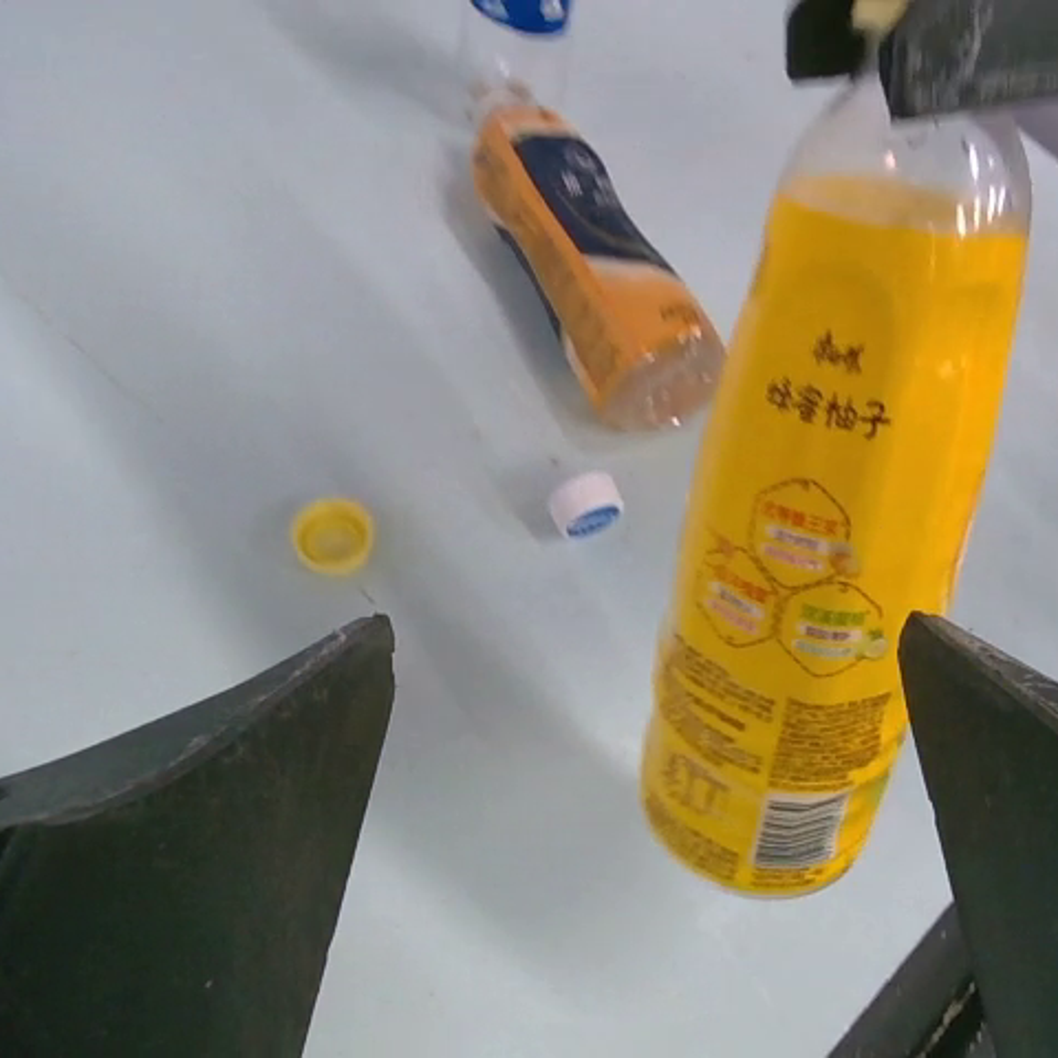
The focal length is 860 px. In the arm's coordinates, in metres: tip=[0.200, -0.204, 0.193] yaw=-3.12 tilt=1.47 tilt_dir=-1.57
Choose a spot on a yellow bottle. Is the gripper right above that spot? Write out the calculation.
Yellow bottle: at (849, 435)
Where the gripper would land: (519, 871)
Gap right in the picture ≈ 0.035 m
Gap up in the picture ≈ 0.037 m
Picture right, in the arm's axes = (cos(yaw), sin(yaw)) = (cos(-3.12), sin(-3.12)) = (-1.000, -0.022)
Picture up, in the arm's axes = (-sin(yaw), cos(yaw)) = (0.022, -1.000)
Move = gap right * picture right + gap up * picture up = 0.035 * (-1.000, -0.022) + 0.037 * (0.022, -1.000) = (-0.034, -0.038) m
Target = tip + move = (0.200, -0.204) + (-0.034, -0.038) = (0.166, -0.242) m
Distance to move = sqrt((-0.034)^2 + (-0.038)^2) = 0.051 m
Lined up (within 0.02 m)? 0.051 >= 0.02, so no
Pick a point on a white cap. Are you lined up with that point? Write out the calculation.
White cap: at (585, 505)
Where the gripper would land: (519, 871)
Gap right in the picture ≈ 0.012 m
Gap up in the picture ≈ 0.139 m
Picture right, in the arm's axes = (cos(yaw), sin(yaw)) = (cos(-3.12), sin(-3.12)) = (-1.000, -0.022)
Picture up, in the arm's axes = (-sin(yaw), cos(yaw)) = (0.022, -1.000)
Move = gap right * picture right + gap up * picture up = 0.012 * (-1.000, -0.022) + 0.139 * (0.022, -1.000) = (-0.009, -0.139) m
Target = tip + move = (0.200, -0.204) + (-0.009, -0.139) = (0.191, -0.343) m
Distance to move = sqrt((-0.009)^2 + (-0.139)^2) = 0.139 m
Lined up (within 0.02 m)? 0.139 >= 0.02, so no
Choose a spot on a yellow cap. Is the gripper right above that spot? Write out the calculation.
Yellow cap: at (333, 530)
Where the gripper would land: (519, 871)
Gap right in the picture ≈ -0.085 m
Gap up in the picture ≈ 0.124 m
Picture right, in the arm's axes = (cos(yaw), sin(yaw)) = (cos(-3.12), sin(-3.12)) = (-1.000, -0.022)
Picture up, in the arm's axes = (-sin(yaw), cos(yaw)) = (0.022, -1.000)
Move = gap right * picture right + gap up * picture up = -0.085 * (-1.000, -0.022) + 0.124 * (0.022, -1.000) = (0.088, -0.122) m
Target = tip + move = (0.200, -0.204) + (0.088, -0.122) = (0.288, -0.326) m
Distance to move = sqrt(0.088^2 + (-0.122)^2) = 0.150 m
Lined up (within 0.02 m)? 0.150 >= 0.02, so no
